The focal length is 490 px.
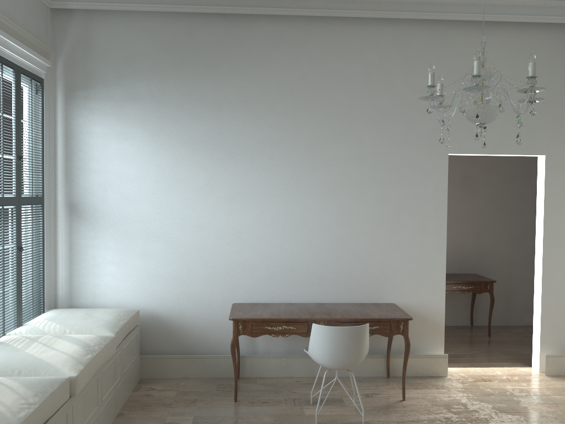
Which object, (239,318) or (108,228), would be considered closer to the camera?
(239,318)

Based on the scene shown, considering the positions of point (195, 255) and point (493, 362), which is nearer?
point (195, 255)

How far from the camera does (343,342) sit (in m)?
3.37

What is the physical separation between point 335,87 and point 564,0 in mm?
2121

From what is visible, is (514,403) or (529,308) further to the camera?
(529,308)

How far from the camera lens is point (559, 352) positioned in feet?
14.9

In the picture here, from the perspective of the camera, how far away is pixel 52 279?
13.9 feet

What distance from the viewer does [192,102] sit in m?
4.30

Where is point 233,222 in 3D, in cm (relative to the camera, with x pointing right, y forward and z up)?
(-43, 436, -9)

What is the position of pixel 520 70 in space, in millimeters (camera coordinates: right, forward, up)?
(2153, 4436, 1278)

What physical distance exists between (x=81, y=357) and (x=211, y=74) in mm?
2563

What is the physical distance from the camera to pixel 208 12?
13.8ft

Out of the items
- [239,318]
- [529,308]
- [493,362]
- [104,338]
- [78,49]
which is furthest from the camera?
[529,308]

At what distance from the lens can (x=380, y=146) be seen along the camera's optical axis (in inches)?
173

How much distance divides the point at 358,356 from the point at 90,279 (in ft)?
7.96

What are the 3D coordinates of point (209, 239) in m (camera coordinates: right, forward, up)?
(-0.65, 4.35, -0.25)

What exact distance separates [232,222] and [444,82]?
2.28 meters

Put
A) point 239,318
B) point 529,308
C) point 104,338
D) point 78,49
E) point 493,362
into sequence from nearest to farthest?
point 104,338 < point 239,318 < point 78,49 < point 493,362 < point 529,308

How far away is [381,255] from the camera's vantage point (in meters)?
4.43

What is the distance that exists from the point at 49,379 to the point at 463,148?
3.71 meters

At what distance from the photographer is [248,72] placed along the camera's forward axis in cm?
432

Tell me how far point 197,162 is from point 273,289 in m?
1.31

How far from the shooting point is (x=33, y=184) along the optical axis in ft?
13.1
